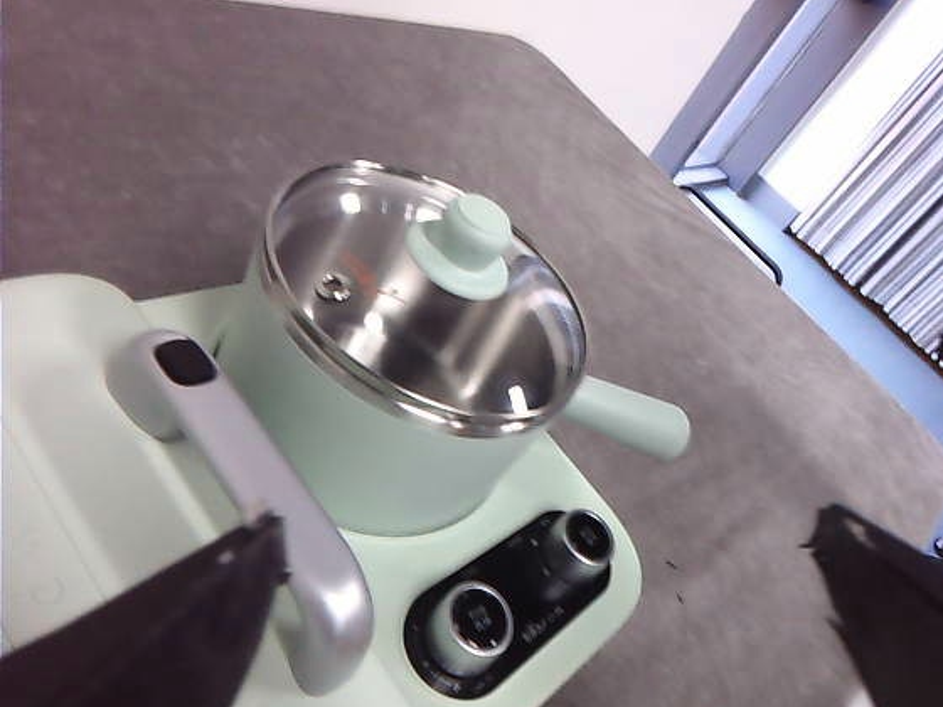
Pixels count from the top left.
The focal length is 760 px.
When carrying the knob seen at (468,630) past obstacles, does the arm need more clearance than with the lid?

no

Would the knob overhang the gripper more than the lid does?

no

